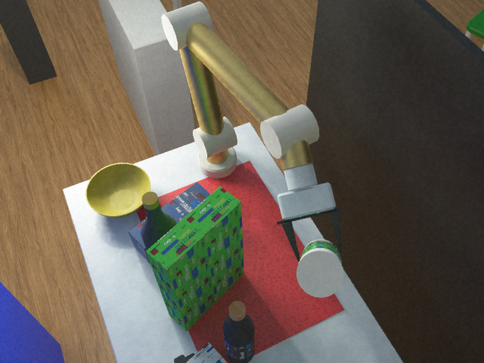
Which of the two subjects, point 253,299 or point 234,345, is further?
point 253,299

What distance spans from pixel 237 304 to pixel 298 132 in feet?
1.090

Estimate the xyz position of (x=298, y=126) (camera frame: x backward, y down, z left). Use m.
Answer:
(-0.954, -0.102, -0.105)

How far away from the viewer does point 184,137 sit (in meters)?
2.342

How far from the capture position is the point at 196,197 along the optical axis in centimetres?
122.2

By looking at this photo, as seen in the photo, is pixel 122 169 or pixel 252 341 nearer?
pixel 252 341

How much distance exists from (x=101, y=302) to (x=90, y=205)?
0.775 ft

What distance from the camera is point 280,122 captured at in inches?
37.55

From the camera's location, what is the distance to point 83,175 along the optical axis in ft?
8.178

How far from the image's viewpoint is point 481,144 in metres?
0.891

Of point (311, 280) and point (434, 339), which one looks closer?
point (311, 280)

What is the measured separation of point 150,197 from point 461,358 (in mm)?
840

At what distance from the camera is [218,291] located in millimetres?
1119

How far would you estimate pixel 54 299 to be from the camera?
2.120 m

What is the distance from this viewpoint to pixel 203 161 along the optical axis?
1.332 m

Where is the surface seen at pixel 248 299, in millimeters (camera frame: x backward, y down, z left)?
(-1145, 264, -14)

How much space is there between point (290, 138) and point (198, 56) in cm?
28.2
